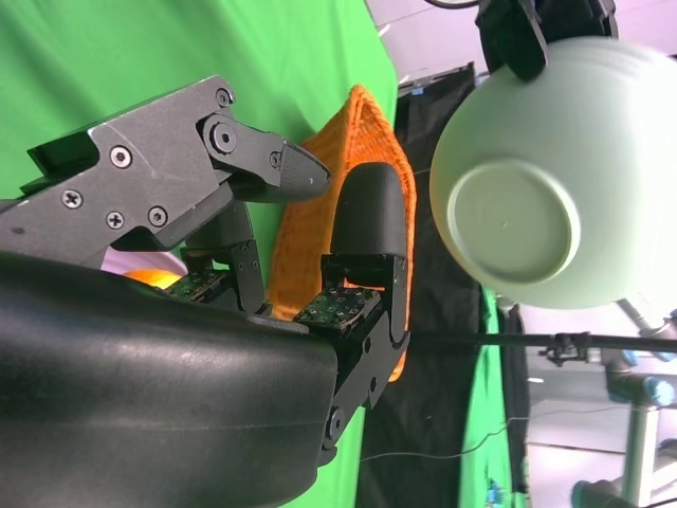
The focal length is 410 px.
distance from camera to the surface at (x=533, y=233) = 10.0in
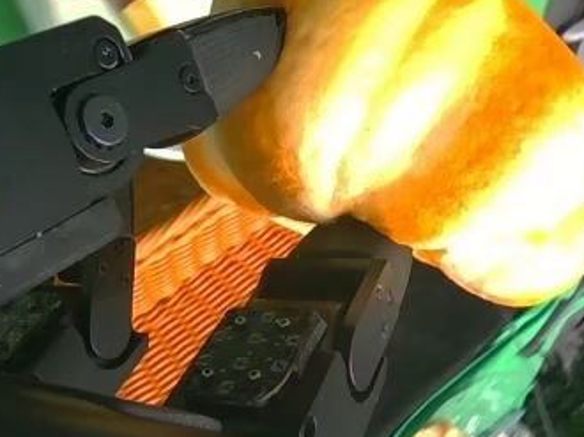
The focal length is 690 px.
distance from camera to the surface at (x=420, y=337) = 39.7in
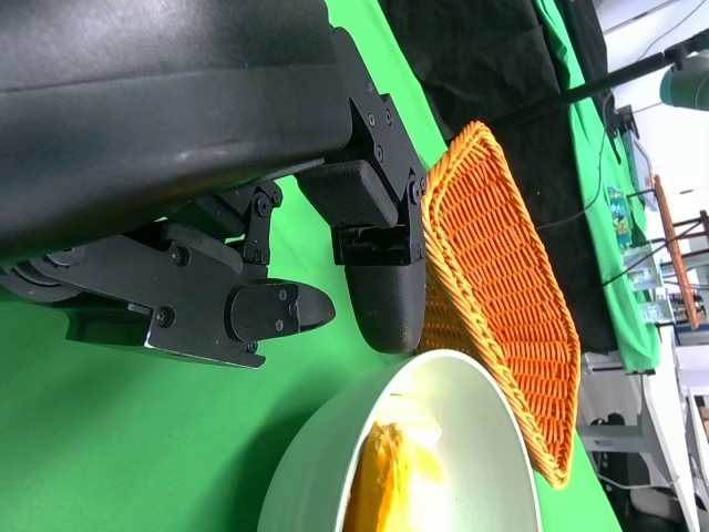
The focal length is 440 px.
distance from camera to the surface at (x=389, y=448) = 6.2in
